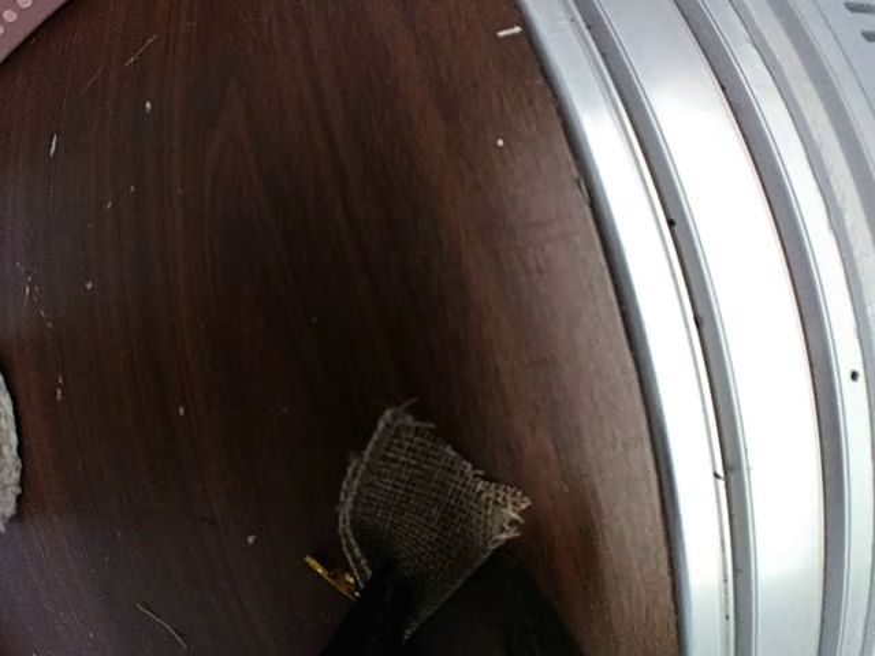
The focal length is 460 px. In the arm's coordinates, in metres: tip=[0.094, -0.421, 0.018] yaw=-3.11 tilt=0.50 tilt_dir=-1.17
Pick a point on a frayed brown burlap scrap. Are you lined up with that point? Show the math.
Frayed brown burlap scrap: at (424, 509)
Where the gripper would land: (456, 576)
Error right in the picture ≈ -0.007 m
Error up in the picture ≈ 0.016 m
Picture right, in the arm's axes = (cos(yaw), sin(yaw)) = (cos(-3.11), sin(-3.11)) = (-1.000, -0.032)
Picture up, in the arm's axes = (-sin(yaw), cos(yaw)) = (0.032, -1.000)
Move = error right * picture right + error up * picture up = -0.007 * (-1.000, -0.032) + 0.016 * (0.032, -1.000) = (0.008, -0.016) m
Target = tip + move = (0.094, -0.421) + (0.008, -0.016) = (0.102, -0.437) m
Distance to move = sqrt(0.008^2 + (-0.016)^2) = 0.018 m
Lined up (within 0.02 m)? 0.018 < 0.02, so yes
